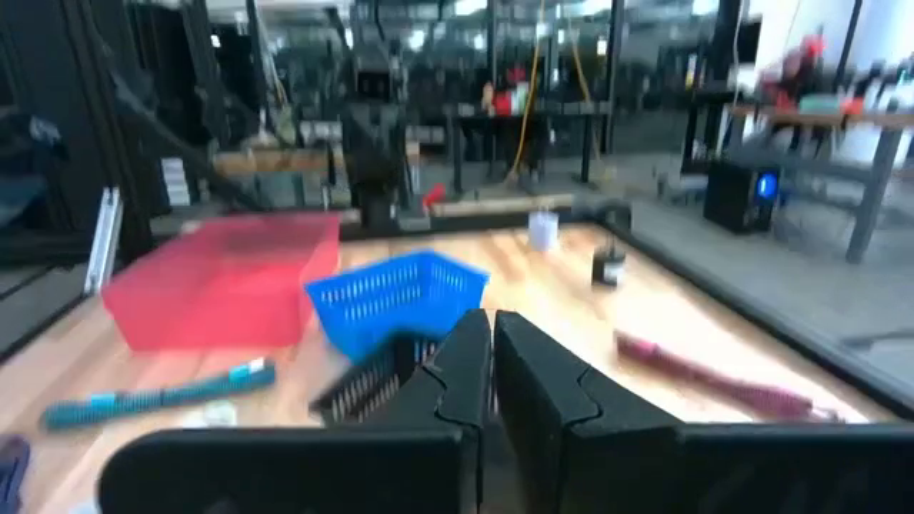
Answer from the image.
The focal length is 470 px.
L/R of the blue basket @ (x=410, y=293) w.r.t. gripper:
left
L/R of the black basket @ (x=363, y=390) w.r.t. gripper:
left
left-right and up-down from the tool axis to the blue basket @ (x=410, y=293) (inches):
left by 2.5; down by 6.9
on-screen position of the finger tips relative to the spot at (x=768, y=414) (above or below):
above
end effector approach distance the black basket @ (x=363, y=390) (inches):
6.8
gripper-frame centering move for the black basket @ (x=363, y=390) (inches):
left by 2.9; down by 5.8
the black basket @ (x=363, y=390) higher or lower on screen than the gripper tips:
lower
